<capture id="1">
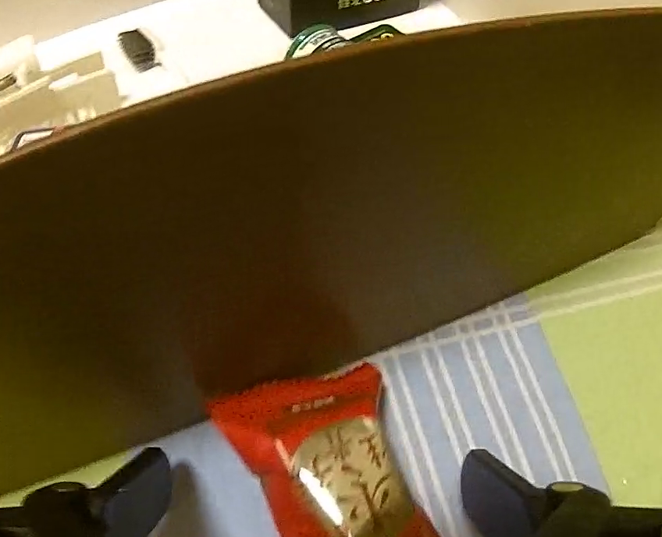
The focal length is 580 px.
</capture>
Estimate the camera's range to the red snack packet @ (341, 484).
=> 0.141 m
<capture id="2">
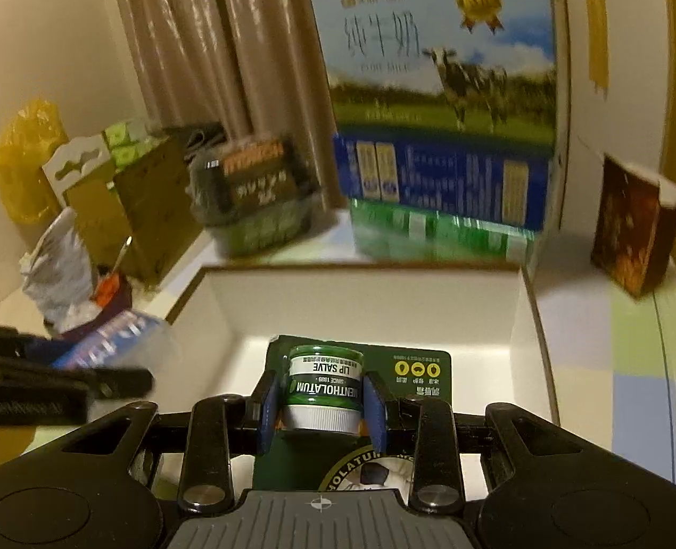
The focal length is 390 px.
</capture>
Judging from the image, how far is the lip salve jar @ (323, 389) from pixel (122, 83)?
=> 2.102 m
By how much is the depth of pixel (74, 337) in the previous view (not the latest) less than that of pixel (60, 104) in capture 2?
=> 1.229 m
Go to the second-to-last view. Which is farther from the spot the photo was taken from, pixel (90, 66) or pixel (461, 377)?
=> pixel (90, 66)
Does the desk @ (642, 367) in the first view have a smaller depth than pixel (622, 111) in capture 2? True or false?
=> true
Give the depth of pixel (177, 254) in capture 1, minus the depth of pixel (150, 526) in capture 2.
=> 0.067 m
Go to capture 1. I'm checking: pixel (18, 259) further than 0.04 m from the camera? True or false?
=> true
